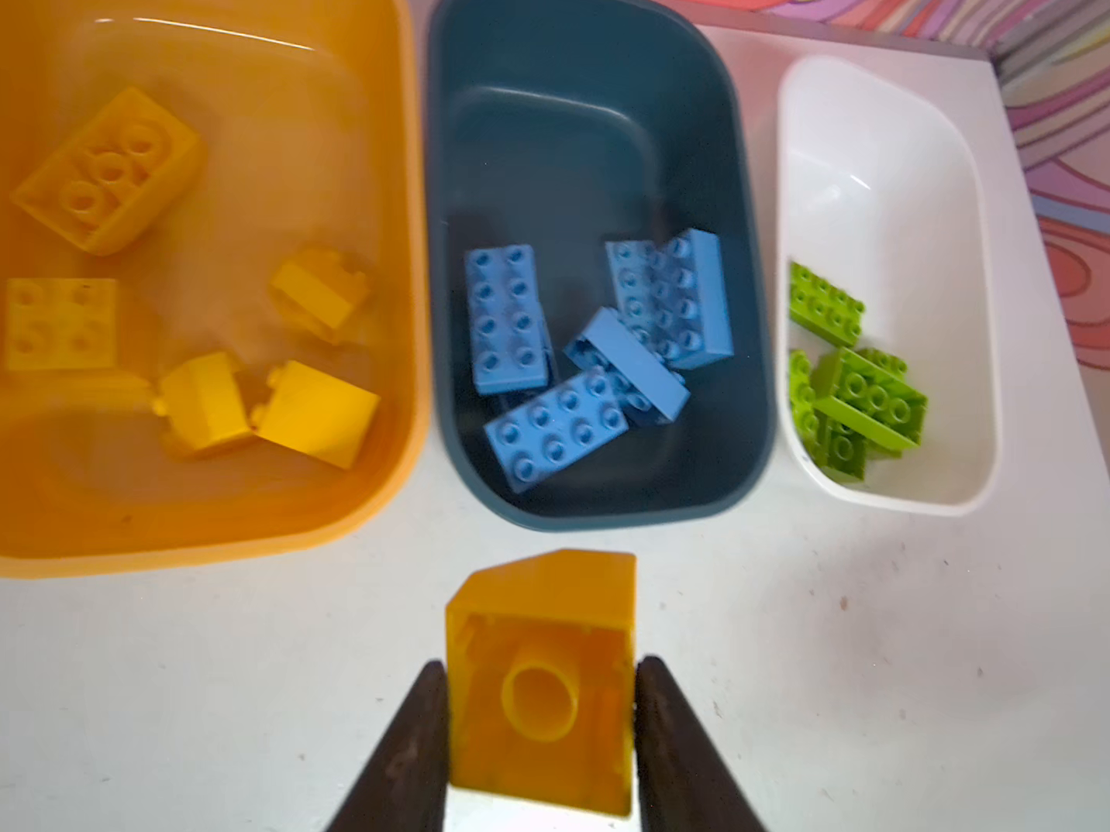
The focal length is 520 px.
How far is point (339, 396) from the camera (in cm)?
21.9
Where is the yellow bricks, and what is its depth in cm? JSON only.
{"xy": [59, 321], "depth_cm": 18.8}
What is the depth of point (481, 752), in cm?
8.4
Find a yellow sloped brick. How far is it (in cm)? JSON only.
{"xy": [543, 603], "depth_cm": 8.5}
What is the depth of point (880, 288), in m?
0.38
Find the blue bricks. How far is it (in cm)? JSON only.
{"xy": [512, 329], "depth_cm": 23.6}
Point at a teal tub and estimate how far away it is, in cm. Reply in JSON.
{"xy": [593, 512], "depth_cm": 22.5}
